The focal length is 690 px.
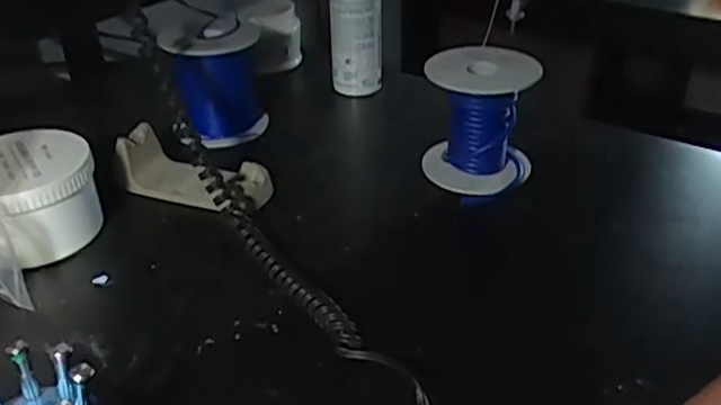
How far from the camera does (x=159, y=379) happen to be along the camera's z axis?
0.380 m

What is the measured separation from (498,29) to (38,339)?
89.0cm

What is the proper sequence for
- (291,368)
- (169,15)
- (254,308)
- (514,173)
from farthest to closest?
(169,15), (514,173), (254,308), (291,368)

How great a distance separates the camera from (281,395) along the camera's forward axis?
36.9 centimetres

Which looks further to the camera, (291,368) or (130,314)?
(130,314)

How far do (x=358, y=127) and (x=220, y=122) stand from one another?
0.128 m

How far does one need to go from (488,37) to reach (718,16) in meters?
0.353

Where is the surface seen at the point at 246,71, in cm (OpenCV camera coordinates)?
(-9.9, -11.4, 59.9)

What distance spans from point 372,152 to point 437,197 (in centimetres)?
9.3

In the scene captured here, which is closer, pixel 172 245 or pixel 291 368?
pixel 291 368

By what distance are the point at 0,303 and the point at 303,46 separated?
1.452 feet

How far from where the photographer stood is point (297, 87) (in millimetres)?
732

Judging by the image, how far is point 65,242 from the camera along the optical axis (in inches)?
18.57

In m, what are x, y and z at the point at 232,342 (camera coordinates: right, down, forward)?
(-0.075, 0.082, 0.405)

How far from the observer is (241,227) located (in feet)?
1.542

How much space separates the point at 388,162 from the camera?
0.600m

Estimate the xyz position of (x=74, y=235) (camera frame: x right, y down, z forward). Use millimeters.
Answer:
(-197, 23, 476)

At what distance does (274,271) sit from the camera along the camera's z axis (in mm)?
444

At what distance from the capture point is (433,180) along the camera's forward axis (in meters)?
0.561

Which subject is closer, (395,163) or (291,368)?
(291,368)

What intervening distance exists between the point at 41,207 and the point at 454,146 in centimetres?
30.4

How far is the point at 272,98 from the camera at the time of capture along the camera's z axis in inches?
26.84

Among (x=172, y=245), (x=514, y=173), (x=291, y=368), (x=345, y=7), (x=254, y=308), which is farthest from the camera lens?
(x=345, y=7)
